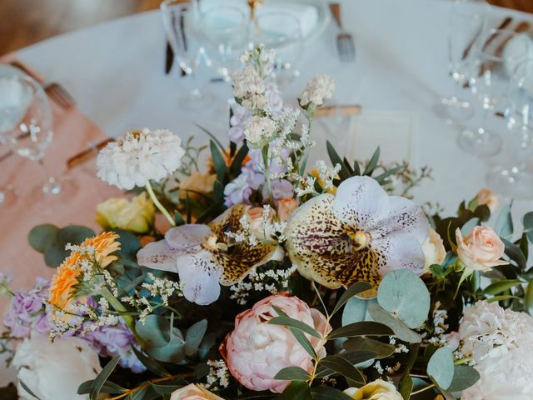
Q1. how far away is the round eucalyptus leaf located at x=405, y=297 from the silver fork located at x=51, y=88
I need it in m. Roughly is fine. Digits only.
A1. 0.9

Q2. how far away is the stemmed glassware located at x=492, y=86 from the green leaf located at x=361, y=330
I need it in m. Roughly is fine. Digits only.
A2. 0.7

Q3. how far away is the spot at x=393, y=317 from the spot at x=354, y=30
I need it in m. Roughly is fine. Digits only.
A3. 0.9

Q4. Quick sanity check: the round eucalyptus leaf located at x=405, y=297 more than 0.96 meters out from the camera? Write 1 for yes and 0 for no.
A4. 0

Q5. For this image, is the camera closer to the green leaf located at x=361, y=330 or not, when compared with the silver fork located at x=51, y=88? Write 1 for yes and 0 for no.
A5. 1

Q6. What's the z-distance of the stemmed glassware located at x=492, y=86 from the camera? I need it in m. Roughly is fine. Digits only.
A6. 1.3

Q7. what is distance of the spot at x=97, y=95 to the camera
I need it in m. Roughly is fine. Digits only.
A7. 1.5

